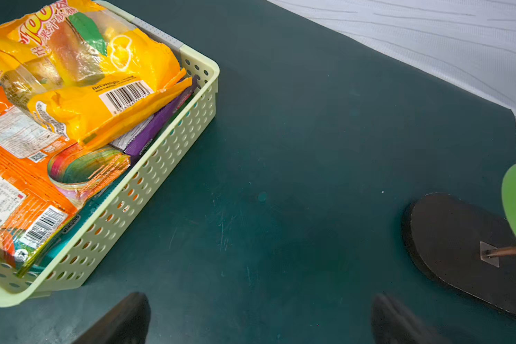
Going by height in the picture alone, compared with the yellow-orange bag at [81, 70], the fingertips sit lower.
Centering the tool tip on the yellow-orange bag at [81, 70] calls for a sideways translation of 18.3 cm left.
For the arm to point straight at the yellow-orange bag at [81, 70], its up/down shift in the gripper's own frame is 7.1 cm up.
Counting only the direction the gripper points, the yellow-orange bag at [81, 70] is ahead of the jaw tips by 19.5 cm.
